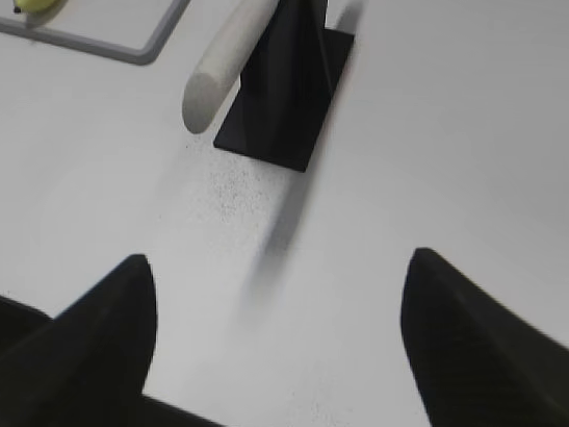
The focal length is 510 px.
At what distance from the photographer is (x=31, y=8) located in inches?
17.78

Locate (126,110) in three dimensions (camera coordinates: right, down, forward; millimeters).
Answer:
(-133, -86, 427)

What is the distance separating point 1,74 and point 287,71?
0.861ft

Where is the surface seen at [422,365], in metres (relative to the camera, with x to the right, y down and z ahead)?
(0.029, 0.032, 0.110)

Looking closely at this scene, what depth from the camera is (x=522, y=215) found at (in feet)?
1.236

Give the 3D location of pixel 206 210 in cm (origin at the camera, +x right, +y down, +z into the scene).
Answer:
(-5.8, -0.2, 38.0)

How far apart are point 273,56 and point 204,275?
0.154 metres

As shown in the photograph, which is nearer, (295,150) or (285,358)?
(285,358)

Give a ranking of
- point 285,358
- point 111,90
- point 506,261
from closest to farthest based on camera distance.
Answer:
point 285,358 → point 506,261 → point 111,90

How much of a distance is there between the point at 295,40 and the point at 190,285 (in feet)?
0.614

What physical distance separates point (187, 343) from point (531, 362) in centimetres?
28.3

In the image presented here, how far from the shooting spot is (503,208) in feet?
1.244

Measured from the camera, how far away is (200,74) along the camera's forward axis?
0.801 ft

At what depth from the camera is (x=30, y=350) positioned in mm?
80

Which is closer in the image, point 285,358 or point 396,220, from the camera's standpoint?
point 285,358

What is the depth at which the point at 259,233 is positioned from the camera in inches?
14.62

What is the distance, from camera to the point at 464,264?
359 mm

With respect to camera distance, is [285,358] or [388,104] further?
[388,104]

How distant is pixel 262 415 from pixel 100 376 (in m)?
0.248

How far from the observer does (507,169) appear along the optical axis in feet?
1.299

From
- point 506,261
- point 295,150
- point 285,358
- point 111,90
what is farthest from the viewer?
point 111,90

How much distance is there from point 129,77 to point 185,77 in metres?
0.049

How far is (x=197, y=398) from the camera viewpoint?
0.319 metres
